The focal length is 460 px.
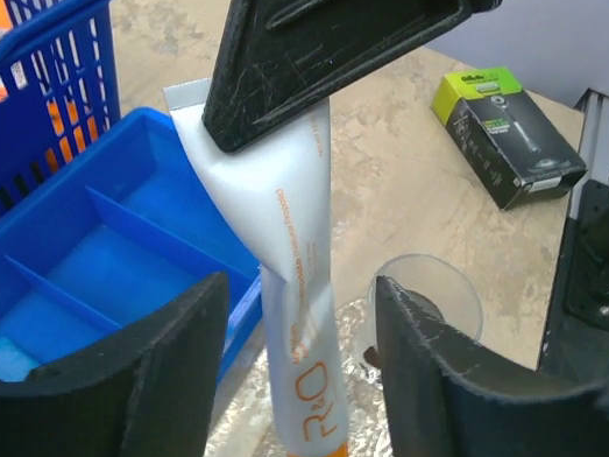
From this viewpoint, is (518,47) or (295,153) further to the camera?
(518,47)

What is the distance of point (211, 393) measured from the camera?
12.8cm

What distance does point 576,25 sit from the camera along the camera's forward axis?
1.940 ft

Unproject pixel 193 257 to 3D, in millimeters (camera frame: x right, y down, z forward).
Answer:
(-94, 24, 392)

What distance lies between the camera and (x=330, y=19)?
0.125 meters

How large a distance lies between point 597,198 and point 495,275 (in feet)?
0.605

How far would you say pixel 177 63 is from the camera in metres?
0.592

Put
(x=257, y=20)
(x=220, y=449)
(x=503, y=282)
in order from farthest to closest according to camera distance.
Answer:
(x=503, y=282), (x=220, y=449), (x=257, y=20)

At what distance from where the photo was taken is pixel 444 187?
524 mm

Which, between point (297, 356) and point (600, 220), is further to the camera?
point (600, 220)

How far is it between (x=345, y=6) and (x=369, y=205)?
380 mm

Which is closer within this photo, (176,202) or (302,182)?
(302,182)

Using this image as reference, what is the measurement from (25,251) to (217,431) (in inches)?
8.27

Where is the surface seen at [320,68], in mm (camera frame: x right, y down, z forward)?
(5, -46, 129)

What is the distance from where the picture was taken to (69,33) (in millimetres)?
329

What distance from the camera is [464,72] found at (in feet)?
1.843

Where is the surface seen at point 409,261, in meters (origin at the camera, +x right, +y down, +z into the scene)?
(0.079, 0.025, 0.339)

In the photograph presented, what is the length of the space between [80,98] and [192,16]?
1.125ft

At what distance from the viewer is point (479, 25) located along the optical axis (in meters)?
0.653

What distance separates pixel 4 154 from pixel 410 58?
0.529 meters

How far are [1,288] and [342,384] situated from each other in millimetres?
322

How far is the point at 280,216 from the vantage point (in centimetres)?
13.6

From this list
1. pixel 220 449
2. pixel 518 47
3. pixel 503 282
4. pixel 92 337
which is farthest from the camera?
pixel 518 47
